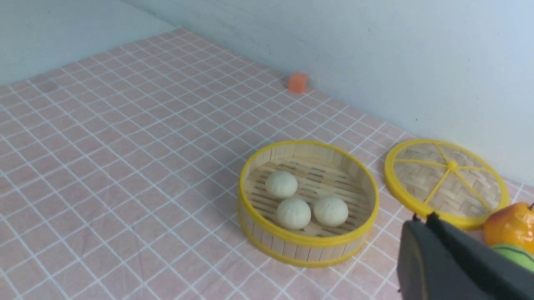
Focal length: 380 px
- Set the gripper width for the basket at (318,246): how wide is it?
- roughly 21.5 centimeters
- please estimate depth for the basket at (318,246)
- roughly 52.8 centimeters
